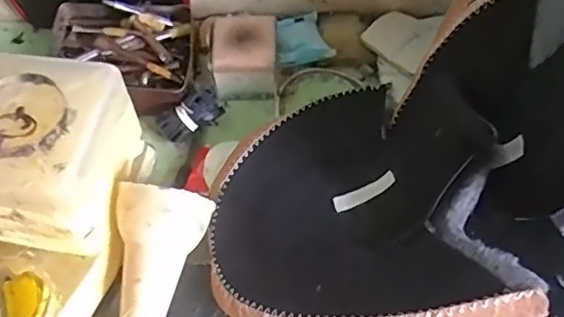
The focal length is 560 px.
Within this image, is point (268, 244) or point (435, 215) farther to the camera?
point (268, 244)

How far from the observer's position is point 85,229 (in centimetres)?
37.4

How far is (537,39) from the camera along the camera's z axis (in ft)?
1.21

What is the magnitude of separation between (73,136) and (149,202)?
7.0 centimetres

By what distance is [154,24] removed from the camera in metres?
0.51

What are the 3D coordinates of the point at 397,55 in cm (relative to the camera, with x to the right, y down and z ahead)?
(10.3, -9.2, 50.8)

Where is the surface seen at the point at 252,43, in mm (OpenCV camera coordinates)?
(-25, -99, 484)

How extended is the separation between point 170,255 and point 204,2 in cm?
26.0

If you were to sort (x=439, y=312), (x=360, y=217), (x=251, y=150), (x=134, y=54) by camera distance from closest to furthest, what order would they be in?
(x=439, y=312) < (x=360, y=217) < (x=251, y=150) < (x=134, y=54)

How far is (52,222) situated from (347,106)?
247mm

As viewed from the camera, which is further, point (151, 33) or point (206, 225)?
point (151, 33)

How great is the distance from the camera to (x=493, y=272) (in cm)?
33.6

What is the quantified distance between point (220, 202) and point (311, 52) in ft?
0.56

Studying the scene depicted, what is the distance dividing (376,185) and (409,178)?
27mm

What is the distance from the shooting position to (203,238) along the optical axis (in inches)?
16.98

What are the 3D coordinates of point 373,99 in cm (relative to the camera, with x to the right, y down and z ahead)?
(7.6, -4.9, 47.2)

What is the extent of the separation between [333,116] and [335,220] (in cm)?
10.0

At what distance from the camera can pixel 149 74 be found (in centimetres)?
49.3

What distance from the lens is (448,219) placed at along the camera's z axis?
366 mm

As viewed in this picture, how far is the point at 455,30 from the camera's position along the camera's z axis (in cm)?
41.3

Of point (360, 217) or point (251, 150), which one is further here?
point (251, 150)

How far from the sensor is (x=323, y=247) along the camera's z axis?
0.39 meters

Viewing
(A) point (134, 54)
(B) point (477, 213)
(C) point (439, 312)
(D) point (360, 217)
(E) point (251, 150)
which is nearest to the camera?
(C) point (439, 312)
